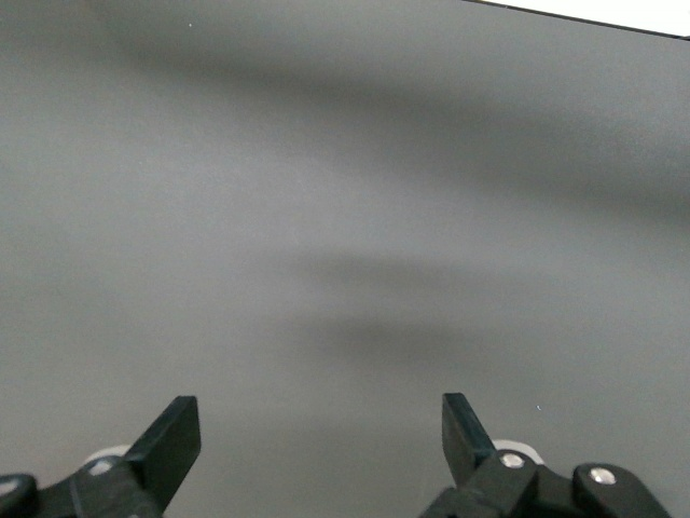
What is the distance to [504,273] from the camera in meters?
0.515

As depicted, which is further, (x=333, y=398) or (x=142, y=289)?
(x=333, y=398)

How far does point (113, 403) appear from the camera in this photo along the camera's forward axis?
1.683ft

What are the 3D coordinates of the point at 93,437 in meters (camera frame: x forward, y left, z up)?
(0.519, 0.320, -0.218)

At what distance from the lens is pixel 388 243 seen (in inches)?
19.66

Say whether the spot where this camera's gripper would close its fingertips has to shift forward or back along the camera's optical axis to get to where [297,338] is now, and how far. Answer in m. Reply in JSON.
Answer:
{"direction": "forward", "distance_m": 0.348}

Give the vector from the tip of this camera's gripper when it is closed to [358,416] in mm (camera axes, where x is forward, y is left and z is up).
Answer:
(371, -23, -133)

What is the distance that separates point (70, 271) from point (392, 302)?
381 mm

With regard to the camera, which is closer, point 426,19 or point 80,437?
point 426,19

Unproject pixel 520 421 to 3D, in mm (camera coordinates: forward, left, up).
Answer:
(551, -228, -209)

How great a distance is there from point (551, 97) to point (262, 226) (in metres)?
0.367

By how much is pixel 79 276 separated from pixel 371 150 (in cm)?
37.0

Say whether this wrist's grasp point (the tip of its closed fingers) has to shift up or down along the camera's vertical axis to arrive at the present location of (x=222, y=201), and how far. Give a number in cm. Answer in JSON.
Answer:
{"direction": "up", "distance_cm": 13.4}

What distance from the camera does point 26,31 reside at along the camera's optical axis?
1.433 feet

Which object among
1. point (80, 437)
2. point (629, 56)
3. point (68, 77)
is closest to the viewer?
point (68, 77)

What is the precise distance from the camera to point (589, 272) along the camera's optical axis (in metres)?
0.521

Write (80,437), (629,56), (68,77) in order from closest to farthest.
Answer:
(68,77)
(629,56)
(80,437)

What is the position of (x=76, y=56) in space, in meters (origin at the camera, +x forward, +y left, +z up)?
(0.444, 0.292, 0.222)

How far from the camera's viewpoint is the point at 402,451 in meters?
0.548

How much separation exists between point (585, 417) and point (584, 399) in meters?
0.025

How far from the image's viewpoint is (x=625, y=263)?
1.714 ft

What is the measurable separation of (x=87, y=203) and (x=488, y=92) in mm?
474

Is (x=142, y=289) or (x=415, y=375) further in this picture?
(x=415, y=375)

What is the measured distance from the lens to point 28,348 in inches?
19.46

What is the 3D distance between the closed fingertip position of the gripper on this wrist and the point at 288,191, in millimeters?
354

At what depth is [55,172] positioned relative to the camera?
0.462 m

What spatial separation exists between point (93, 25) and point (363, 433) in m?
0.564
